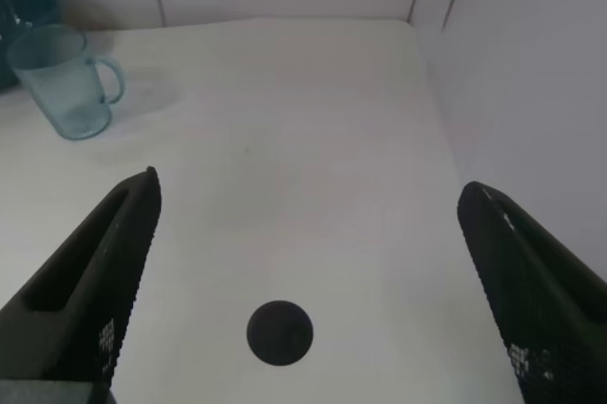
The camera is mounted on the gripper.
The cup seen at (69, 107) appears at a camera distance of 46.6 centimetres.
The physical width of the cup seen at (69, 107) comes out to 8.5 centimetres.
